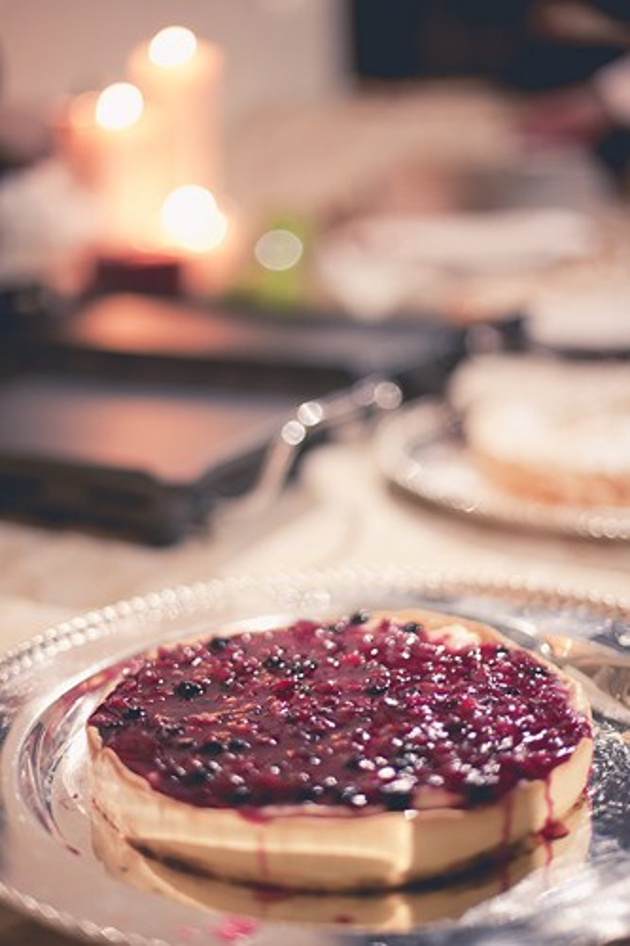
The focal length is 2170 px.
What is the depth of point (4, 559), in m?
1.389
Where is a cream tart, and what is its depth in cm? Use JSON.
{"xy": [341, 750], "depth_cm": 104.8}
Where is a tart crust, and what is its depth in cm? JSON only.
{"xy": [341, 829], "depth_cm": 101.6}
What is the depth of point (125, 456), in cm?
139.7
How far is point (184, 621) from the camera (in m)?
1.211
